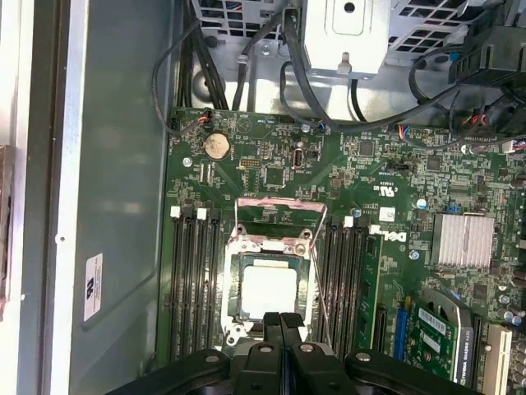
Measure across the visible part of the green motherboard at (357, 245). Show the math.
Real size ≈ 30.8 cm
Endpoints: (162, 236), (519, 253)
Size in pixels = √((519 − 162)² + (253 − 236)²) = 357 px
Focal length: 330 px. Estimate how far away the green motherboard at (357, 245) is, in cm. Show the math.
Distance = focal length × real size ÷ size in pixels = 330 × 30.8 ÷ 357 = 28.5 cm
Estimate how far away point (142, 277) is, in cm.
23.6
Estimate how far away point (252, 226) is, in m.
0.274
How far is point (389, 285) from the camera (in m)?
0.279
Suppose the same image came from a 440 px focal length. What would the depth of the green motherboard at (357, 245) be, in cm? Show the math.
Distance = focal length × real size ÷ size in pixels = 440 × 30.8 ÷ 357 = 38.0 cm
